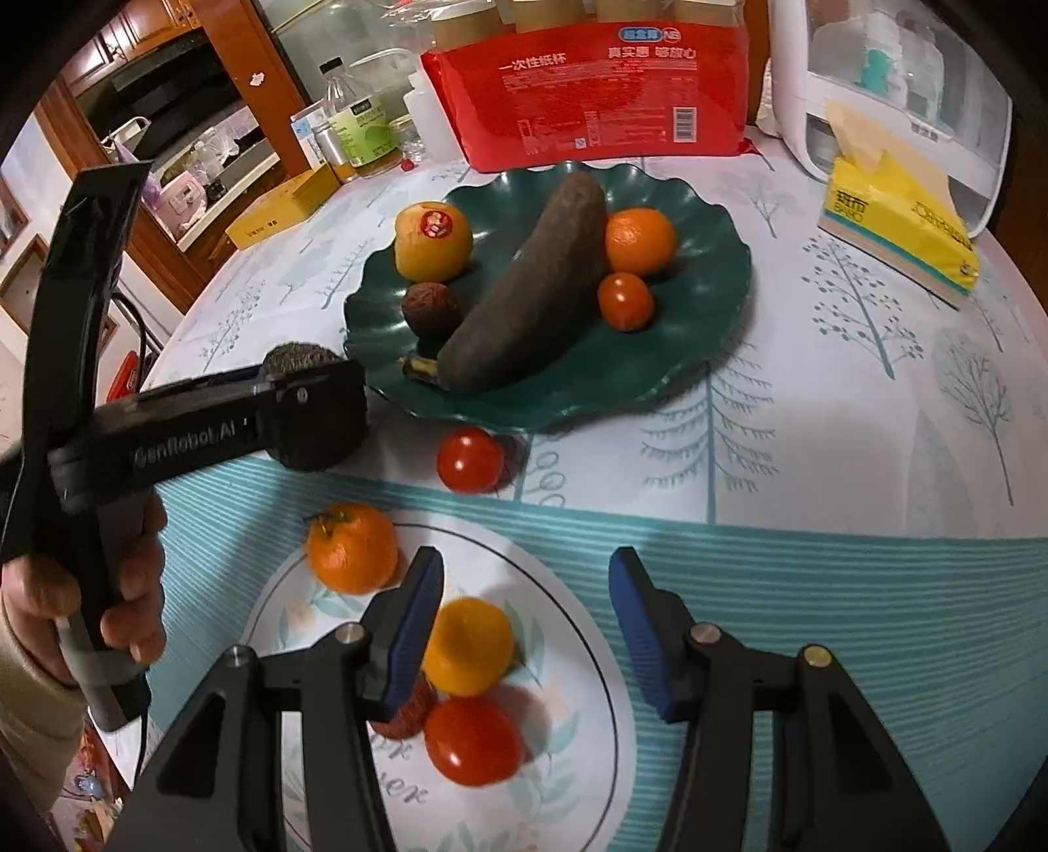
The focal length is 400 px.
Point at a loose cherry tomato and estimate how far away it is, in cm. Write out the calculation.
Location: (470, 459)
Edges: (437, 452), (507, 471)
Apparent size = sqrt((507 - 437)**2 + (471 - 452)**2) = 73 px
Physical size ~ 3.0 cm
Depth = focal length * physical size / apparent size = 400 * 3.0 / 73 = 16.4 cm
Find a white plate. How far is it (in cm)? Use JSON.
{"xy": [577, 630], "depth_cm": 13.8}
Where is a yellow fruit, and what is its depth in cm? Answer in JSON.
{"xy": [467, 646], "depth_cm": 12.0}
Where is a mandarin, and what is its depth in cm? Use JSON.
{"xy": [352, 548], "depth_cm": 14.0}
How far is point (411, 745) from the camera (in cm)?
12.7
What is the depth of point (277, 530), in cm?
19.0
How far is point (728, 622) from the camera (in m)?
0.125
